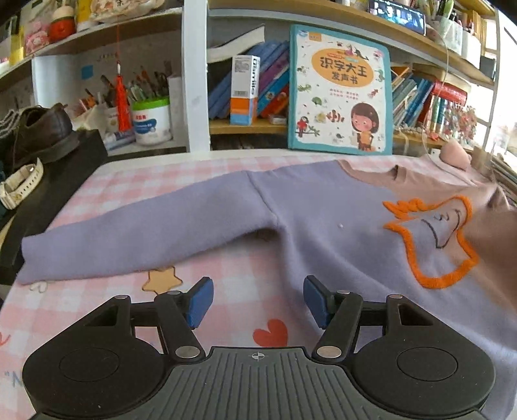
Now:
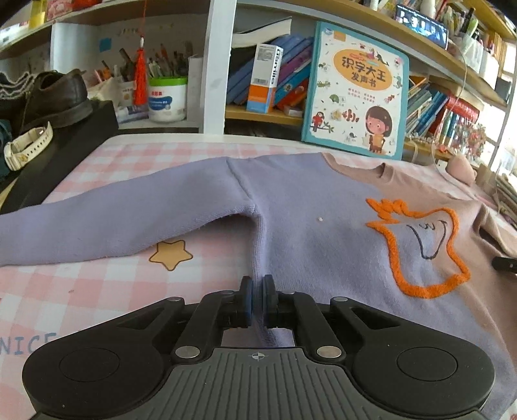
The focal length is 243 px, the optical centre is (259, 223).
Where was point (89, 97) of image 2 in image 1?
[75, 128]
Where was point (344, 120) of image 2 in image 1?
[329, 121]
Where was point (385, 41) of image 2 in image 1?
[361, 35]
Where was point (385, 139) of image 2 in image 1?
[373, 135]
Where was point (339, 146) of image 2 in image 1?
[327, 148]
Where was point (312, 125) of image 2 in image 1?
[297, 131]
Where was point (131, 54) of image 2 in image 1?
[112, 79]
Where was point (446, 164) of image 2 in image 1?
[439, 152]
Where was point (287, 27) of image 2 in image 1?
[260, 35]
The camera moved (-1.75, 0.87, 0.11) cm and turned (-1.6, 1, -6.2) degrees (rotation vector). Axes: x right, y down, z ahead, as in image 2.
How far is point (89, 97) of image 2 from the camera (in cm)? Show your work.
In image 1: (75, 128)
Lens distortion: too large to triangulate
Depth ≈ 38.1 cm
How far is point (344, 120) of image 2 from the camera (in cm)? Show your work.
In image 1: (329, 121)
Lens distortion: too large to triangulate
Depth ≈ 44.0 cm
